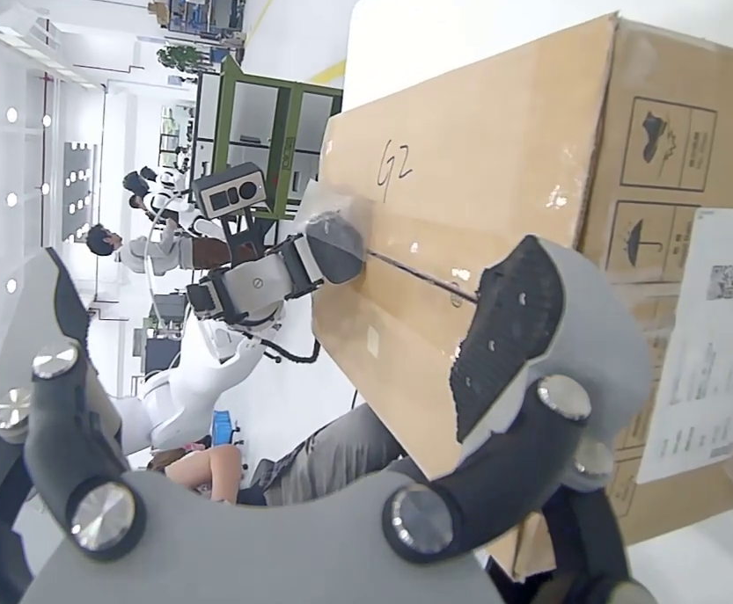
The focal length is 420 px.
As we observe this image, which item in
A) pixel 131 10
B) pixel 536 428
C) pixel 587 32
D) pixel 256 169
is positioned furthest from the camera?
pixel 131 10

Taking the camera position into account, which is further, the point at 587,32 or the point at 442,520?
the point at 587,32

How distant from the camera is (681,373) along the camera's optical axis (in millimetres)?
216

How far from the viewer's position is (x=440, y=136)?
0.244m

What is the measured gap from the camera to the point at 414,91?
26.6 cm

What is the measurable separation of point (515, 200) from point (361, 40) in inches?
26.57

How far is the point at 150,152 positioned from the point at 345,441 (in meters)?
5.989

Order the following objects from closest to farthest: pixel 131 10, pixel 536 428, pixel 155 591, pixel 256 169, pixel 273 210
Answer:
pixel 155 591 < pixel 536 428 < pixel 256 169 < pixel 273 210 < pixel 131 10

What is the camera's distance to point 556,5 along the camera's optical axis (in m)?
0.348

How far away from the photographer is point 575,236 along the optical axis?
172 mm

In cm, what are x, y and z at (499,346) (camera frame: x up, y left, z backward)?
(-0.8, -2.4, -8.7)

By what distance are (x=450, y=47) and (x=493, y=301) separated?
1.640ft

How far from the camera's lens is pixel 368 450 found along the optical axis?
1.097 m

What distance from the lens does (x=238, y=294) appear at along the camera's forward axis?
344 millimetres

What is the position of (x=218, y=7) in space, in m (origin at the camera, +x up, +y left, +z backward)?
(3.834, 1.886, -4.668)

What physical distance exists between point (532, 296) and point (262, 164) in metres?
2.179

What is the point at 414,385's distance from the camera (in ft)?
0.960

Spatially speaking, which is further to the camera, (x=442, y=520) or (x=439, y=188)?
(x=439, y=188)

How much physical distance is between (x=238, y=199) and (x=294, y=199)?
1921mm

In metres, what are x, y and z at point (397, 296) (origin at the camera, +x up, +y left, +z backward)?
(0.004, -0.019, -0.305)

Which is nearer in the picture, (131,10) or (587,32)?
(587,32)

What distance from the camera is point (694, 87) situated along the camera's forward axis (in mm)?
169

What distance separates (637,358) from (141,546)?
8.4 cm
